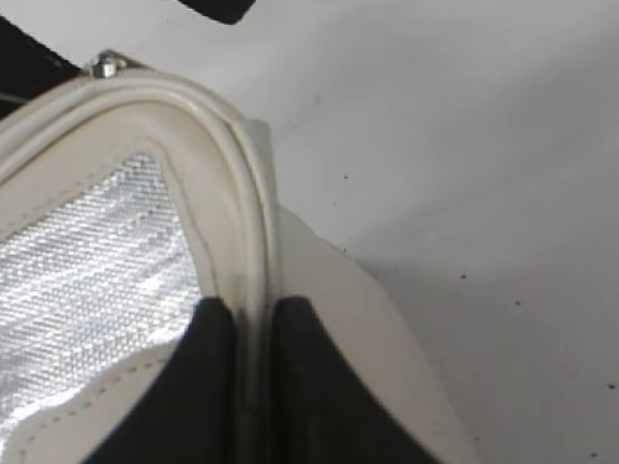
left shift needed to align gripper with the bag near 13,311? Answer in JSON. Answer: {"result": true}
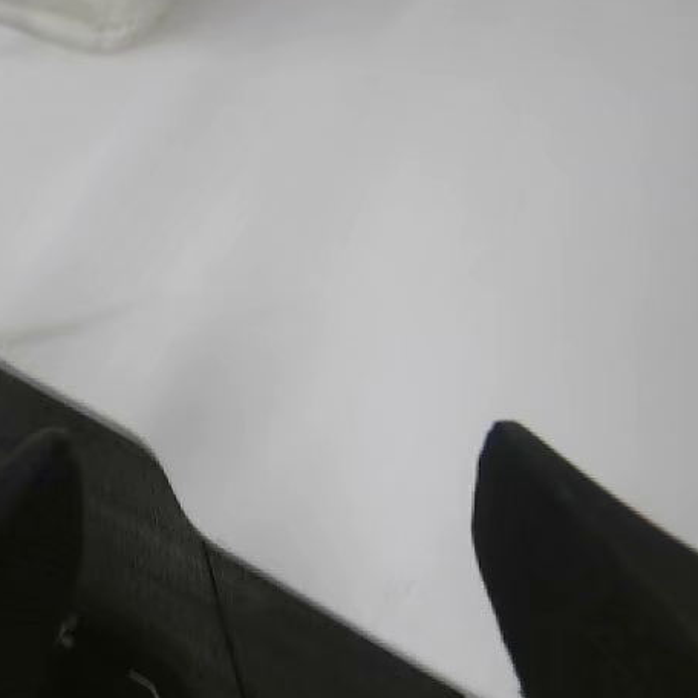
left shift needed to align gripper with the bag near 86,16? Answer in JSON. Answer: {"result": true}
